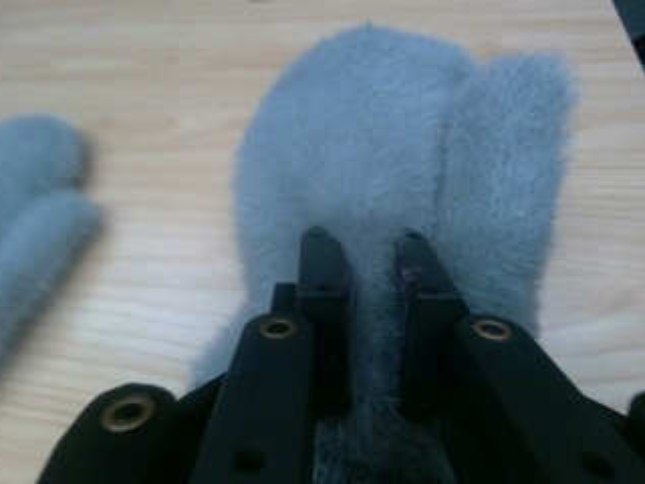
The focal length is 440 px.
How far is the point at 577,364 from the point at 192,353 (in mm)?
151

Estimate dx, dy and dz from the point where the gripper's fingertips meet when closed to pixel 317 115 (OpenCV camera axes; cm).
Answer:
(-0.9, -4.5, 2.1)

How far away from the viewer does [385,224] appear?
10.4 cm

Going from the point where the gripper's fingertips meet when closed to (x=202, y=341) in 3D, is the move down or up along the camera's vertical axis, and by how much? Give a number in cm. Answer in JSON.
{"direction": "down", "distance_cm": 3.5}

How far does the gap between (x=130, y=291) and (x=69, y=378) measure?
0.141 ft

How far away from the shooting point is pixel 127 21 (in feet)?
1.09

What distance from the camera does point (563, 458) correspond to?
4.5 cm

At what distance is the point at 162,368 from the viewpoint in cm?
17.8

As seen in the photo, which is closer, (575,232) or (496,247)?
(496,247)

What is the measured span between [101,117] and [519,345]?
27.9cm

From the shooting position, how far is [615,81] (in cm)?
25.0

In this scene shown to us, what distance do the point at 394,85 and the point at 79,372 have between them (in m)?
0.17

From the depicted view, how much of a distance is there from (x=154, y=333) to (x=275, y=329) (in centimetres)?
13.5

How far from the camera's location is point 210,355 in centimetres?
17.8

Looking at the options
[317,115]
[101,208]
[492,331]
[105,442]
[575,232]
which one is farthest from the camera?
[101,208]

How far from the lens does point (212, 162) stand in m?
0.24

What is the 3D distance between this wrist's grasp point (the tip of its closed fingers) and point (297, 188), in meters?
0.03

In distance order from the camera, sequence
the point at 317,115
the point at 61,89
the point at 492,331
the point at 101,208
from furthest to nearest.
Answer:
the point at 61,89, the point at 101,208, the point at 317,115, the point at 492,331

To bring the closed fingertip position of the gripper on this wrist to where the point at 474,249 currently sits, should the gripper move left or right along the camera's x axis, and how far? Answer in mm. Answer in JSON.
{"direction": "right", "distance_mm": 28}

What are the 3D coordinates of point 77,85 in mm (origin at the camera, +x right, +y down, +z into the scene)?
(-166, -106, 292)

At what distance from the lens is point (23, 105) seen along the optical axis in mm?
285

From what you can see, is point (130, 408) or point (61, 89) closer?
point (130, 408)

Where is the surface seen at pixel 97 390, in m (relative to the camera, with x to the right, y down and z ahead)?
(-0.091, 0.060, 0.175)

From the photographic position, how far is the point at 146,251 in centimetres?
21.1

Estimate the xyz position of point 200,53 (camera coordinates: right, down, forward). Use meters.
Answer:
(-0.085, -0.131, 0.301)

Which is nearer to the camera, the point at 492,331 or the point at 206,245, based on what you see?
the point at 492,331

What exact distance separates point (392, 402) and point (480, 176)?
0.06 metres
